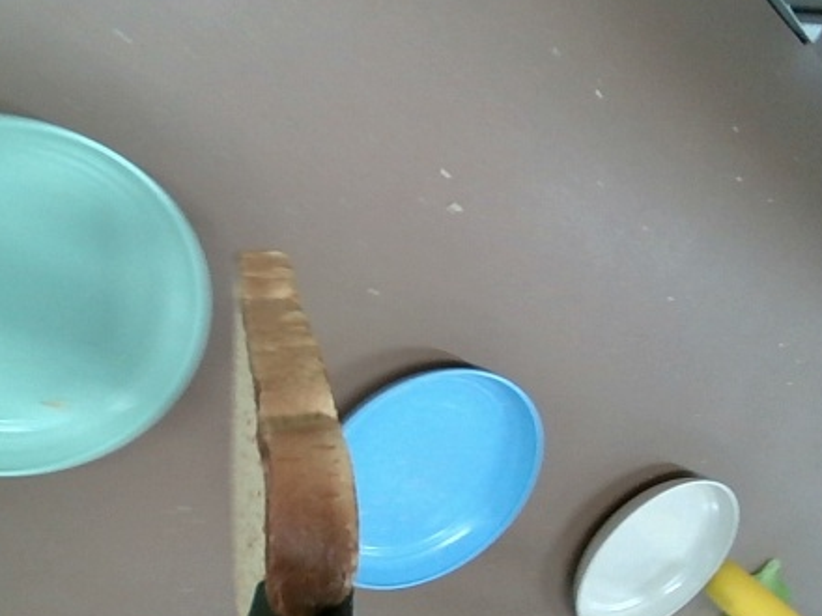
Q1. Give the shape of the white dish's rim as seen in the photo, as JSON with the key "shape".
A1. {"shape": "oval"}

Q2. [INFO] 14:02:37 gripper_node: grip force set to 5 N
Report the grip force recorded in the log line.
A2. 5 N

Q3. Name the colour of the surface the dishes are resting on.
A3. Greyish brown

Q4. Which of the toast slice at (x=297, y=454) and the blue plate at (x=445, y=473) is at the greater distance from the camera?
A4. The blue plate is the more distant one.

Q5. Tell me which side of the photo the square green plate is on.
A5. It's on the left, but it's round, not square.

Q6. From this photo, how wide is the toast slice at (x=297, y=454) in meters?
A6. Close to 0.017 metres.

